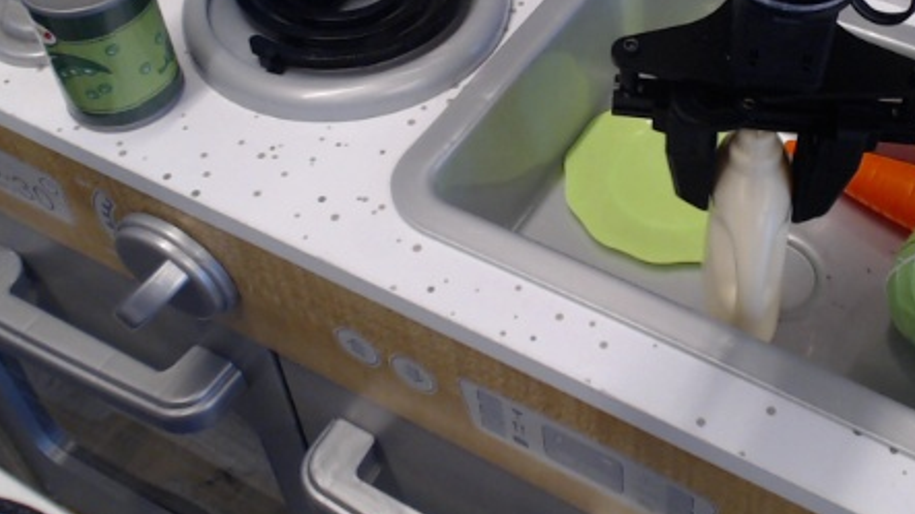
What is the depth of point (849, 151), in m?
0.408
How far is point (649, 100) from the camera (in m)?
0.408
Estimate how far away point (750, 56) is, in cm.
38.1
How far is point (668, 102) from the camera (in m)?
0.403
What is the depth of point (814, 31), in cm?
37.1
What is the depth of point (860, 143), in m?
0.405
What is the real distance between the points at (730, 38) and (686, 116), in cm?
2.9
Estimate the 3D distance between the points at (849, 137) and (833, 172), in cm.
1.9
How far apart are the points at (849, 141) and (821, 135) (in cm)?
1.0
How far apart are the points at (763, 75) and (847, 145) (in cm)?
4.1
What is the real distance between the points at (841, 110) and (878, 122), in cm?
1.5
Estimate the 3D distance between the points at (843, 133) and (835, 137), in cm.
0.3
